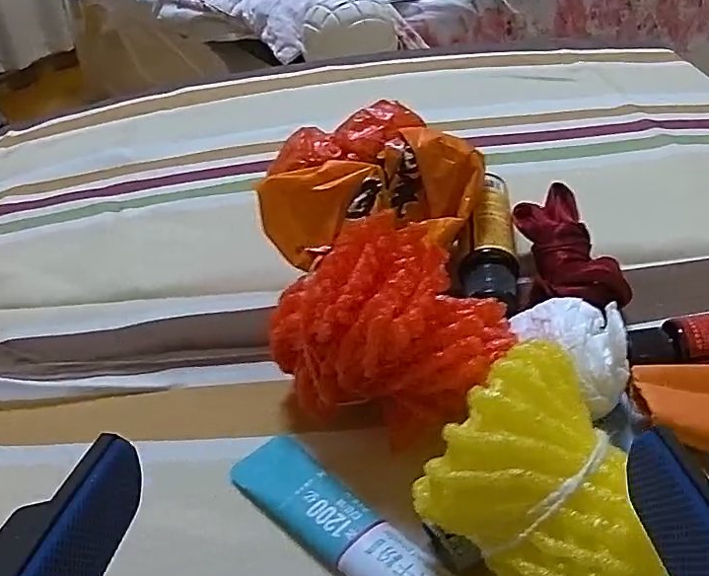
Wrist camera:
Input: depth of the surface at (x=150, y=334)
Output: About 0.232 m.
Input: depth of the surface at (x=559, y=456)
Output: About 0.120 m.
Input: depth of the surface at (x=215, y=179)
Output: About 0.317 m.
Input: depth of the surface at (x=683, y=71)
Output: About 0.371 m.
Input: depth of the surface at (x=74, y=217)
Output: About 0.306 m.
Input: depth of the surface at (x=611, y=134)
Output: About 0.310 m.
